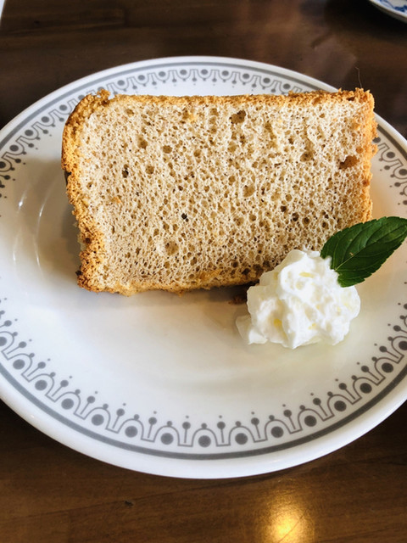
(1) Pixel <385, 334> and the dollop of whipped cream @ <299, 304>: distance? (Unit: centimeters) A rough figure will do.
Solution: approx. 4 cm
(2) Camera-to-dollop of whipped cream range? (Unit: centimeters) A rough figure will do.
Solution: approx. 21 cm
(3) Quick one: how much further out is pixel <12, 98> than pixel <385, 334>? (Unit: centimeters) A rough figure will do.
Solution: approx. 8 cm
(4) How far back from the lens is pixel <25, 125>? (Unit: centimeters) A rough figure will do.
Solution: approx. 26 cm
(5) What's the depth to pixel <41, 311>? (Unit: centimeters) A rough figure will do.
Solution: approx. 22 cm
